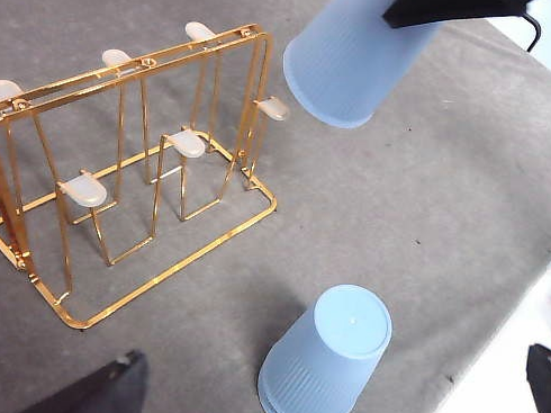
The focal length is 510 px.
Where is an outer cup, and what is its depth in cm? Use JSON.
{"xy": [316, 370], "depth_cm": 35.2}
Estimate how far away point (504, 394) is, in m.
0.506
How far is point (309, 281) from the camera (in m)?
0.510
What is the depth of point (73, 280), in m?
0.435
